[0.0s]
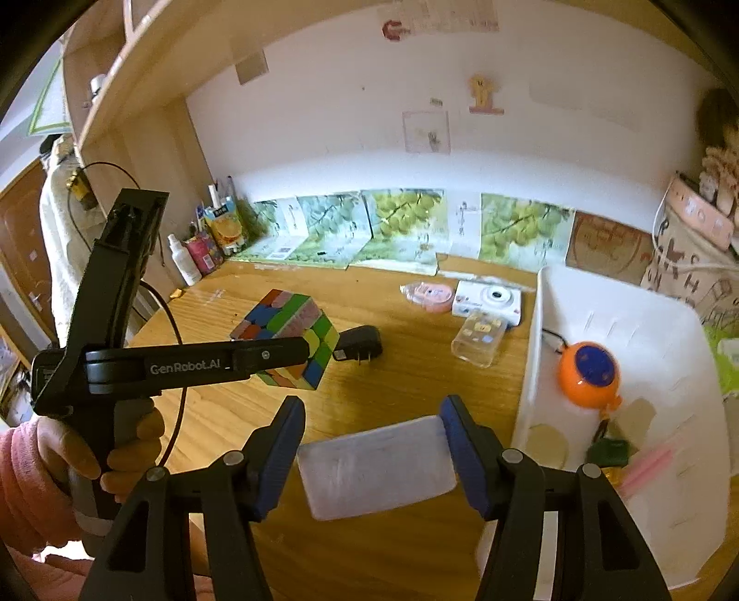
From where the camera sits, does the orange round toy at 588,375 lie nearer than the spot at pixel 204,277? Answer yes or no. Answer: Yes.
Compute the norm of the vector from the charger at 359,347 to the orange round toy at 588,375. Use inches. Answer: 10.0 in.
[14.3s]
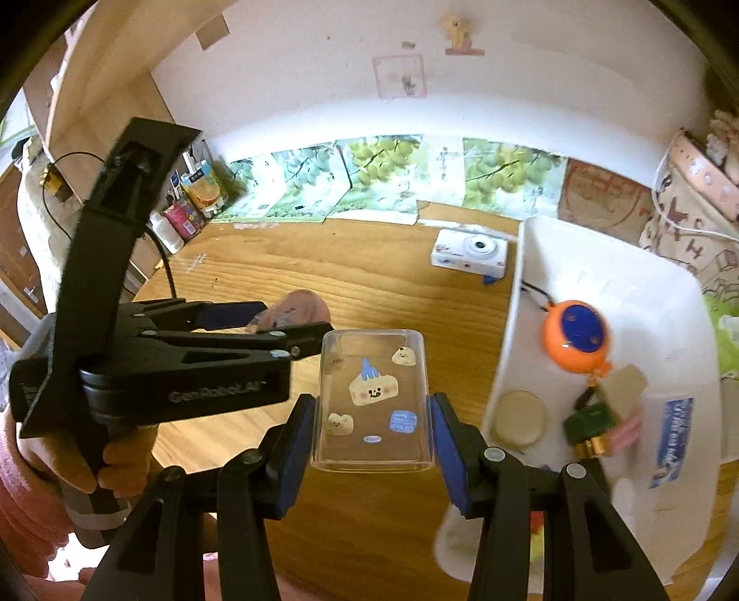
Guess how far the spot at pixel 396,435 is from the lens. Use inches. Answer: 3.9 in.
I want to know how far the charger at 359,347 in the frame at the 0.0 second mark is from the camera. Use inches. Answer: 12.9 in.
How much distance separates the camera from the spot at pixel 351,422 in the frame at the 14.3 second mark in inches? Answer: 4.0 in.
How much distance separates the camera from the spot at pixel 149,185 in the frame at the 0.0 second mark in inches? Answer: 16.9 in.
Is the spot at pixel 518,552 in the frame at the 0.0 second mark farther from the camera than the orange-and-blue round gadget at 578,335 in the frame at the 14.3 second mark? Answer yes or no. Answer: No.
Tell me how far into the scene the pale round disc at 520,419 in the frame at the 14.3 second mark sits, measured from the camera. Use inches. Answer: 8.3 in.
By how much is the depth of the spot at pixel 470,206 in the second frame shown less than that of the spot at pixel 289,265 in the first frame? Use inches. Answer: 5.3 in.
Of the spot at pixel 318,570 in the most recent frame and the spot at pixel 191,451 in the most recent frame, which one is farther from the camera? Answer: The spot at pixel 191,451 in the most recent frame.
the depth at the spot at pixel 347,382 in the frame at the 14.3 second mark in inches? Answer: 4.4 in.
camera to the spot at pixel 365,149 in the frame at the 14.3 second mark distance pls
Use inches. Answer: 16.0 in.
